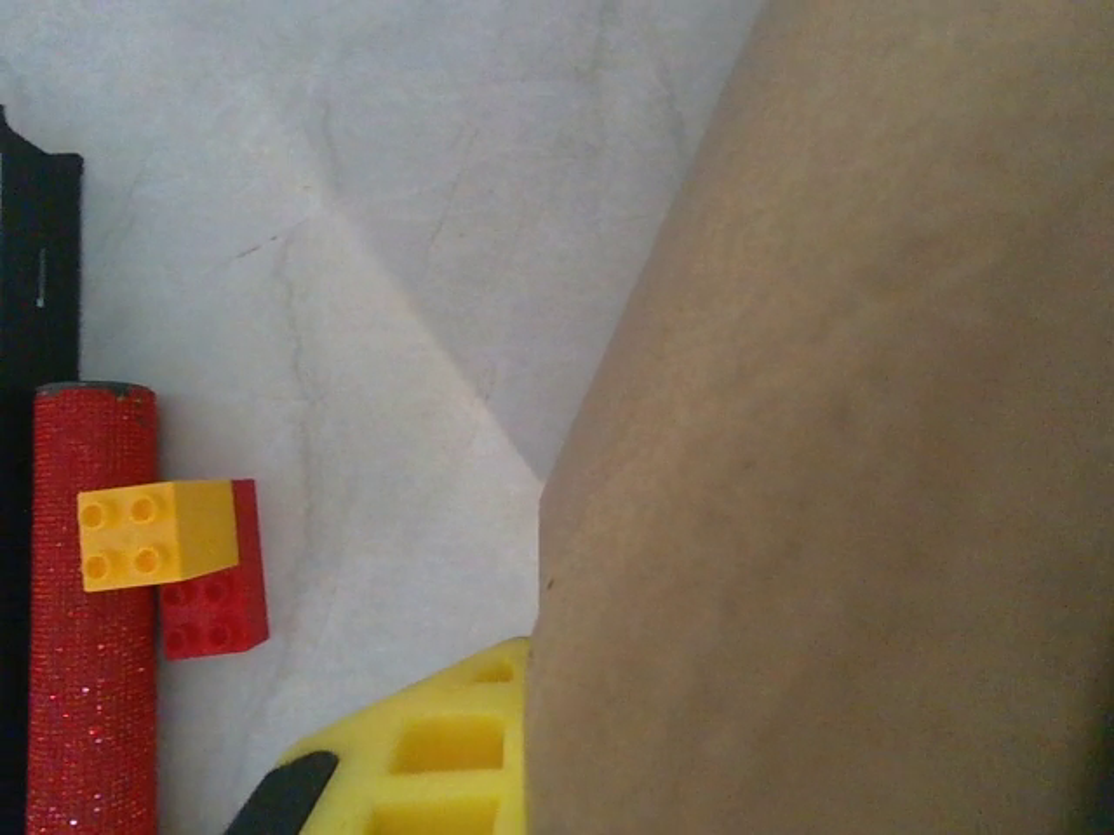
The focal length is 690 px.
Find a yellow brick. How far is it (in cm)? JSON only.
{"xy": [167, 531], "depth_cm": 21.4}
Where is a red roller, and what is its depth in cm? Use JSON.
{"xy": [91, 773], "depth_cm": 23.0}
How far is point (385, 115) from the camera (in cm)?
28.1
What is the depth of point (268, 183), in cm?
28.1
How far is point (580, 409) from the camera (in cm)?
26.8
